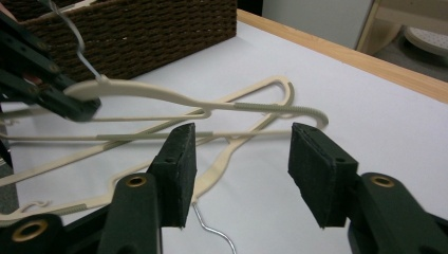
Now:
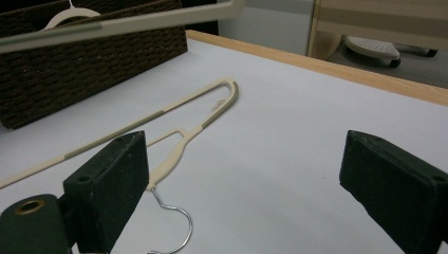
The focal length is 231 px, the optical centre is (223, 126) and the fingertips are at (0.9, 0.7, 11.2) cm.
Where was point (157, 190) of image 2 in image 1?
[198, 205]
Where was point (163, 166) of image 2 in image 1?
[205, 177]
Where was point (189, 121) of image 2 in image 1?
[237, 124]
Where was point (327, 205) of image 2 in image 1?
out of view
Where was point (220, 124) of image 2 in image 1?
[270, 133]
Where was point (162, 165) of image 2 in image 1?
[204, 176]
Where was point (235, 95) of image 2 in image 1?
[290, 100]
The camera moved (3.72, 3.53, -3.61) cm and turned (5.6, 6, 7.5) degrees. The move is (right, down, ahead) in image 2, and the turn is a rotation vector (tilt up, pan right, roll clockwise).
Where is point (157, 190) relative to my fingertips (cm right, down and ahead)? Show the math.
In image 1: (198, 205)
Lens distortion: small
Without the rotation = (198, 205) rotated by (-5.6, -6, -7.5) degrees = (184, 237)
Disparity in y = 237 − 190 = 47 px
Pixels from centre = 237 − 126 = 111 px
Depth = (focal length × move down − pixels from centre × move ahead) ÷ disparity = (231 × 3.53 − 111 × (-3.61)) ÷ 47 = (815.43 − (-400.71)) ÷ 47 = 1216.14 ÷ 47 = 25.9 cm
Right of the camera = (x − centre x) × depth ÷ focal length = (157 − 223) × 25.9 ÷ 231 = -7.4 cm
Down from the camera = (y − centre y) × depth ÷ focal length = (190 − 126) × 25.9 ÷ 231 = 7.2 cm
Offset = (right, down, depth) − fingertips = (-7.4, 7.2, 25.9) − (0.9, 0.7, 11.2) = (-8.3, 6.5, 14.7) cm
Between the fingers? no
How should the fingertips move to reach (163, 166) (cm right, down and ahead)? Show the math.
In image 1: (205, 177)
Lens distortion: small
Without the rotation = (205, 177) rotated by (-5.6, -6, -7.5) degrees = (188, 206)
Disparity in y = 206 − 166 = 40 px
Pixels from centre = 206 − 126 = 80 px
Depth = (focal length × move down − pixels from centre × move ahead) ÷ disparity = (231 × 3.53 − 80 × (-3.61)) ÷ 40 = (815.43 − (-288.8)) ÷ 40 = 1104.23 ÷ 40 = 27.6 cm
Right of the camera = (x − centre x) × depth ÷ focal length = (163 − 223) × 27.6 ÷ 231 = -7.2 cm
Down from the camera = (y − centre y) × depth ÷ focal length = (166 − 126) × 27.6 ÷ 231 = 4.8 cm
Offset = (right, down, depth) − fingertips = (-7.2, 4.8, 27.6) − (0.9, 0.7, 11.2) = (-8.1, 4.1, 16.4) cm
Between the fingers? no
